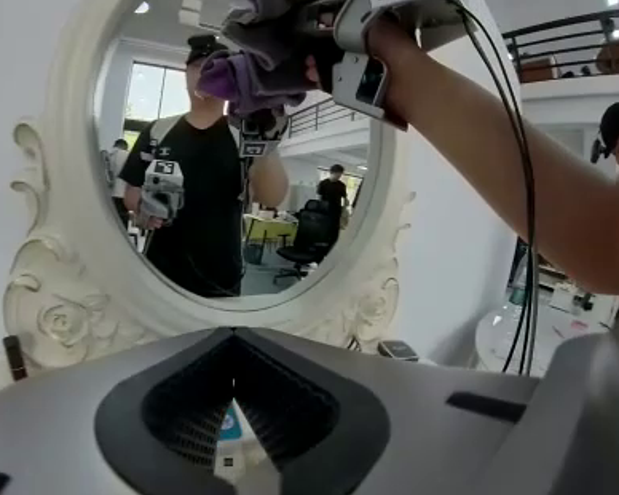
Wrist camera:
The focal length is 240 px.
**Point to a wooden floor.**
Wooden floor not found.

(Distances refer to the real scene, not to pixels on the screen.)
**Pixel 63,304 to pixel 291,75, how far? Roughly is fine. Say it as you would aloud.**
Thirty-nine centimetres.

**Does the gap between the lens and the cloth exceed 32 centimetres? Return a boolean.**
False

